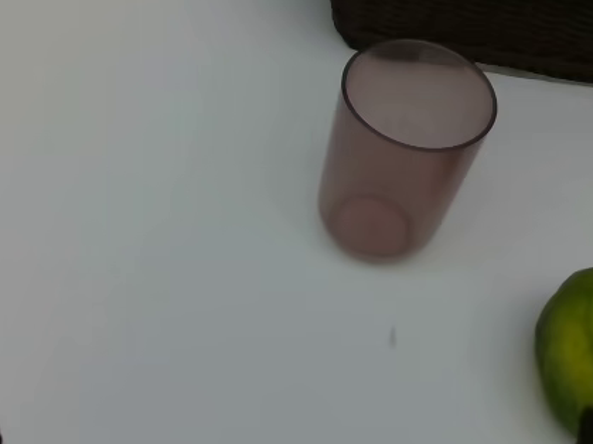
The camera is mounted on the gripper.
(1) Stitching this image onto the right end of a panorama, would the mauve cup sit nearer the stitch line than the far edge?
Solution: no
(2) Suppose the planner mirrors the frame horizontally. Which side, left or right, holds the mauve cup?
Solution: left
